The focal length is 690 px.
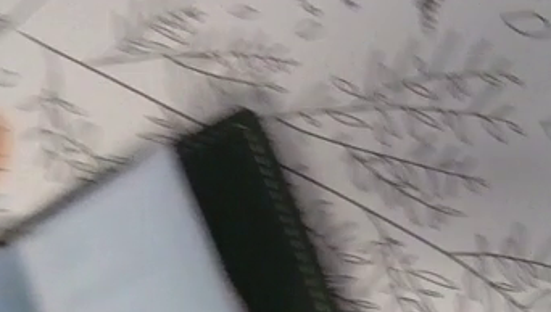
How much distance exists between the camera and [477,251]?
5.93 inches

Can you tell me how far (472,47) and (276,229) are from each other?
0.188 ft

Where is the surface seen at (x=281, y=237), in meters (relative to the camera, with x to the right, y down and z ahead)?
(0.001, 0.019, 0.158)

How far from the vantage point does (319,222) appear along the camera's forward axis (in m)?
0.161

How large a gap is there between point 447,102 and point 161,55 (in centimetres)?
7.0

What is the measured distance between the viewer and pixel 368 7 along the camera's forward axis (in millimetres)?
161

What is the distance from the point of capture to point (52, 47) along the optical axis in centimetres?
18.5

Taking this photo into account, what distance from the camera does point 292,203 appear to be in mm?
162

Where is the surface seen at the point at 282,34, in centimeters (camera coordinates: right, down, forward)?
(0.1, -2.8, 16.6)

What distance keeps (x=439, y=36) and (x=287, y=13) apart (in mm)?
35

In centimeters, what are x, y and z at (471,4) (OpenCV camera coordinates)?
(4.1, -3.1, 15.5)

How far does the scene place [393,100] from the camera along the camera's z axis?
0.158m

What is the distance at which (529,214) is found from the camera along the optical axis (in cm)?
14.8

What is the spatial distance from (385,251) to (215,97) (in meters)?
0.055

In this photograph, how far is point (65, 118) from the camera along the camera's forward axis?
182 mm

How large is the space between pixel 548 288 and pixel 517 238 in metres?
0.012

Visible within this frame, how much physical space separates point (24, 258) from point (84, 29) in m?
0.062

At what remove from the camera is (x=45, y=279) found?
0.174 metres
